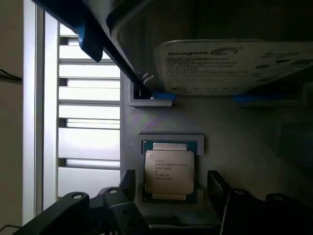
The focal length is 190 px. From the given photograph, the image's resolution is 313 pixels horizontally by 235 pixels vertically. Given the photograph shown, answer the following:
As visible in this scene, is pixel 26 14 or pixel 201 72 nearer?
pixel 201 72

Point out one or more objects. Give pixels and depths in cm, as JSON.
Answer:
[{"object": "cpu", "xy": [169, 171], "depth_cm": 16.0}, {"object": "recessed holder", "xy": [170, 138], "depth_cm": 16.4}, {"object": "hard drive", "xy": [229, 66], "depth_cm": 7.6}]

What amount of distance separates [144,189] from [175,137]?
52 mm

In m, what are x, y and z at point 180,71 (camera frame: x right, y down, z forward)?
(0.011, -0.021, 0.083)

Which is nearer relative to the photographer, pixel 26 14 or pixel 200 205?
pixel 200 205

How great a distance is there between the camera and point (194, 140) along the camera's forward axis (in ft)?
0.532

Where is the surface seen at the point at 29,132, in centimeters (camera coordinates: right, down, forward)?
(-12.4, 1.3, 18.7)

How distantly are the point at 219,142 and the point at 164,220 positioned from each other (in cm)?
8.8

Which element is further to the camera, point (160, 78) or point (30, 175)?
point (30, 175)

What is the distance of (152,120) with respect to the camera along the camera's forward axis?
0.175 meters

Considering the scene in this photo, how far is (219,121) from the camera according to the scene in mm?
171

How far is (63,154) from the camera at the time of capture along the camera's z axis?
18.8 cm

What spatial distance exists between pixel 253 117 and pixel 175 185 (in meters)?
0.091

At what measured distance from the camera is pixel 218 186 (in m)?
0.120

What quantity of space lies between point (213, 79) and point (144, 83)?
38mm

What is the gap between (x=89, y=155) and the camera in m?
0.186

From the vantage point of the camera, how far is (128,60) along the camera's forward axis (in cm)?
7.1

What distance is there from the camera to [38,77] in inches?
7.37
